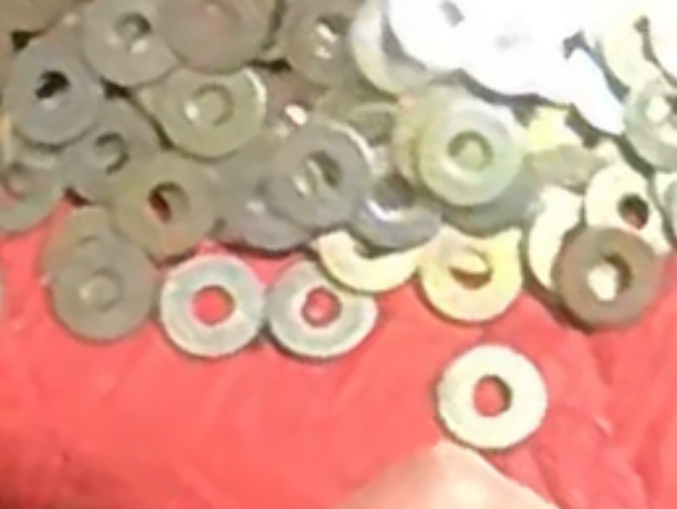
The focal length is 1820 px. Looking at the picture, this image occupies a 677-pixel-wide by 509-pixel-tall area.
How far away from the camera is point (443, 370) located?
1.239 ft

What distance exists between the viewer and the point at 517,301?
0.379m

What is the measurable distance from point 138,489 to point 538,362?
8.6 centimetres

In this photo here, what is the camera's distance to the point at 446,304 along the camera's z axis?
1.245ft

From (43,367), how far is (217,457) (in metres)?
0.040

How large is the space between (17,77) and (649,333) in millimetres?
144

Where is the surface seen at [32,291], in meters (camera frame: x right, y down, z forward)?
(-0.063, 0.008, 0.389)

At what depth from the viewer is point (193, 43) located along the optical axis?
0.386 meters

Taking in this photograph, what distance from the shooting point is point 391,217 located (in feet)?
1.246

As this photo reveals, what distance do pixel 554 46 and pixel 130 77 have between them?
0.294 ft

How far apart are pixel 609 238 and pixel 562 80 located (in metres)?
0.034

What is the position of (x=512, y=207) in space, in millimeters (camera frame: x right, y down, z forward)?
(36, -10, 378)

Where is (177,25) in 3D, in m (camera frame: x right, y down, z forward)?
(-0.033, -0.048, 0.388)

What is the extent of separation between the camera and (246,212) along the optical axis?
1.263 ft

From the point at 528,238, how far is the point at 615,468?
0.051 m

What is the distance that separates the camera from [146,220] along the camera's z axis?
388 mm

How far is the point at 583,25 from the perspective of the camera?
377mm

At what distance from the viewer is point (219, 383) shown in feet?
1.247
